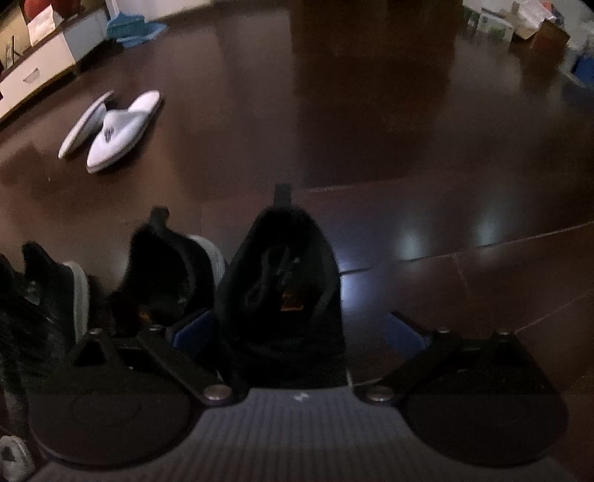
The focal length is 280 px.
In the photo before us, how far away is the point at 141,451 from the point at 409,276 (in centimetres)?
35.7

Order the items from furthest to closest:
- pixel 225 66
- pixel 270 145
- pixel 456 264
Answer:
pixel 225 66, pixel 270 145, pixel 456 264

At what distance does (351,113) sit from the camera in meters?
0.52

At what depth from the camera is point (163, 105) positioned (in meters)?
0.57

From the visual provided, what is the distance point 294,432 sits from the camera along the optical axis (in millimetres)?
45

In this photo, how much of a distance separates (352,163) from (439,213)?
0.17 m

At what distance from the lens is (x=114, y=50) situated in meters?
0.99

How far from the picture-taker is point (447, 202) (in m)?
0.41

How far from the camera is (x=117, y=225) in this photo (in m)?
0.40

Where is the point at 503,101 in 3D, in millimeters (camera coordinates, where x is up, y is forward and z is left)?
(475, 606, -650)

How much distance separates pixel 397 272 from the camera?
35.0 cm

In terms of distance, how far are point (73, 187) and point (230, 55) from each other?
0.61 m

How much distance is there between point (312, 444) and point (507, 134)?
0.79 metres

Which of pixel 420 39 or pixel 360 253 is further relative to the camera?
pixel 420 39

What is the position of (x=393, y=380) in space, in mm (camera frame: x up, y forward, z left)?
(-34, 63, -24)

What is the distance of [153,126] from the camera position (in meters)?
0.52

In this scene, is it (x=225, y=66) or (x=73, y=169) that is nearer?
(x=73, y=169)

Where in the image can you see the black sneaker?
[282, 289]
